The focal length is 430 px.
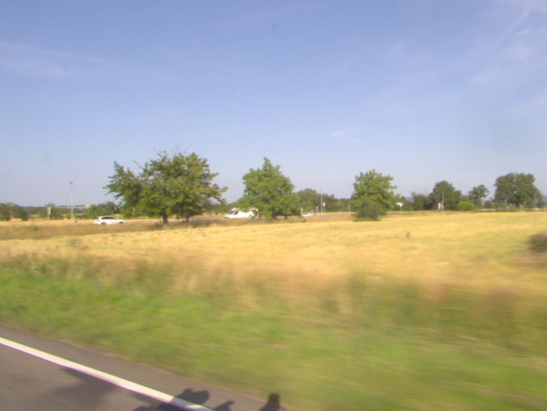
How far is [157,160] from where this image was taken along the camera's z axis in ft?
128

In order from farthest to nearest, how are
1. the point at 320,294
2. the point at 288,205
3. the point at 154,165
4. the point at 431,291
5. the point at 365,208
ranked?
1. the point at 365,208
2. the point at 288,205
3. the point at 154,165
4. the point at 320,294
5. the point at 431,291

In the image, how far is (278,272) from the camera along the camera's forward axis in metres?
7.57

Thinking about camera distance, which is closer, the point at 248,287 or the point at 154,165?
the point at 248,287

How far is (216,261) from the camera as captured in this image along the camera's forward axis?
829cm

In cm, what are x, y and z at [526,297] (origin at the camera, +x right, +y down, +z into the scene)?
(278, 97, 449)

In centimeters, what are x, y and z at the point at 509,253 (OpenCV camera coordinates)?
(679, 133, 1188)

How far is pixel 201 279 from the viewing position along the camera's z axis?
331 inches

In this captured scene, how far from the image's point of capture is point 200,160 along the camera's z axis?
151ft

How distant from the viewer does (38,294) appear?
8.57m

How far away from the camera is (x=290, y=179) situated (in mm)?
53767

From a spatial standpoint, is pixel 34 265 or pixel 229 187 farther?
pixel 229 187

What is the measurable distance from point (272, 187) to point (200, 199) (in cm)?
1013

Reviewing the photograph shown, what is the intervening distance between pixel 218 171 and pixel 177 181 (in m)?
5.55

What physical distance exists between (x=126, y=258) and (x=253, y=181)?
42.0m

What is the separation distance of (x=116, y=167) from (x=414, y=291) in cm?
3790

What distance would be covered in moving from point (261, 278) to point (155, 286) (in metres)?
2.59

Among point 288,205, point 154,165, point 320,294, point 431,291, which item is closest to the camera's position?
point 431,291

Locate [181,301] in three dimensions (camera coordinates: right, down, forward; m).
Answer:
(-1.57, 1.59, 7.61)

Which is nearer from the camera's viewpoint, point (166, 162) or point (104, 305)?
point (104, 305)

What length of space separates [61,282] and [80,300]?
206 cm

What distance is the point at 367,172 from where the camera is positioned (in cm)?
7629

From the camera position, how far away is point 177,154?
4554cm
